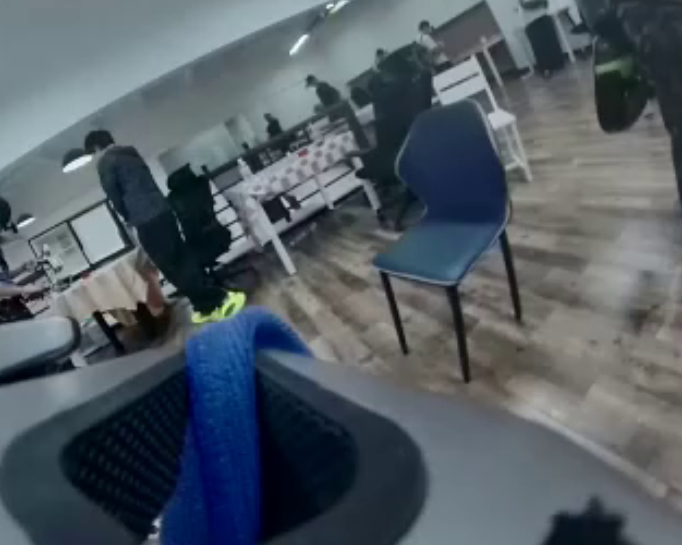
need distance the spot at (x=190, y=221) to the spot at (x=175, y=42)
(Unit: m) Just the number.
1.95
The spot at (x=103, y=27) is how far from the camera (m)? Just the number.
2.02
Tell me how far into the scene the spot at (x=175, y=42) sits, measured from the camera. (Unit: m) Just the number.
2.48
Depth reading at the spot at (x=125, y=53) (m)? Just the number.
2.25
i need the depth for the spot at (x=57, y=27)
(Unit: m) Just the number.
1.74
